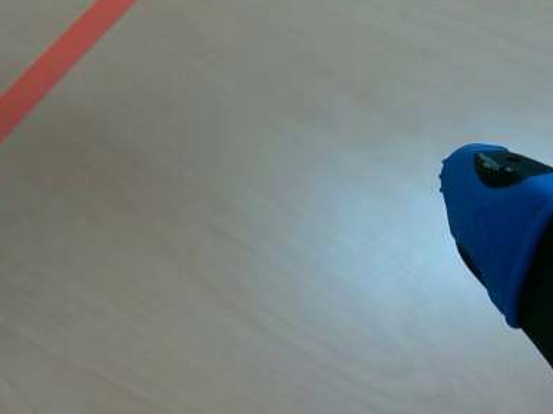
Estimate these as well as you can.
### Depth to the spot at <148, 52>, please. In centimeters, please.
32.9 centimeters, roughly.

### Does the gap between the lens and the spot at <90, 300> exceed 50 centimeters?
no

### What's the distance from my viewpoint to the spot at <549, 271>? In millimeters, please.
That's 86 millimeters.

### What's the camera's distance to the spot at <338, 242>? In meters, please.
About 0.301 meters from the camera.

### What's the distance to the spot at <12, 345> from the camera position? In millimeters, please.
That's 270 millimeters.

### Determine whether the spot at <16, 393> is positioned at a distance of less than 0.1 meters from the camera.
no

